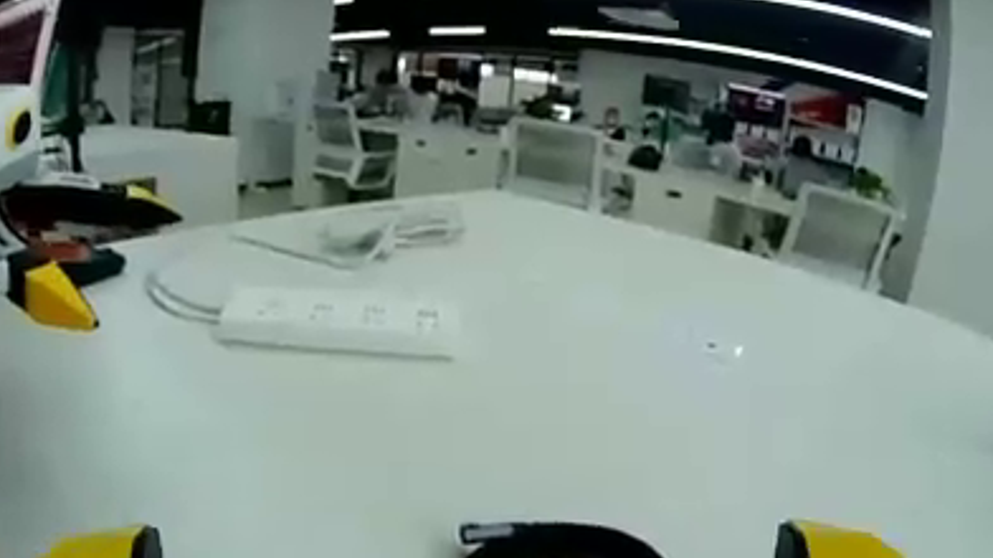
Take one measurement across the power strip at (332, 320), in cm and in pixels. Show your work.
Actual span ≈ 21.6 cm
Edge pixels: (219, 315), (459, 327)
Span in pixels = sqrt((459 - 219)^2 + (327 - 315)^2) = 240 px
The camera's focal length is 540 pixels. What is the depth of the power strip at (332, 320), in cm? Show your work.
Distance from the camera = focal length * actual span / span in pixels = 540 * 21.6 / 240 = 48.6 cm
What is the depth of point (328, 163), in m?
3.673
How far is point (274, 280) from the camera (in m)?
0.593
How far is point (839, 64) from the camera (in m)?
3.982
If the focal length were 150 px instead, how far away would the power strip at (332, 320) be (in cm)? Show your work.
Distance from the camera = focal length * actual span / span in pixels = 150 * 21.6 / 240 = 13.5 cm
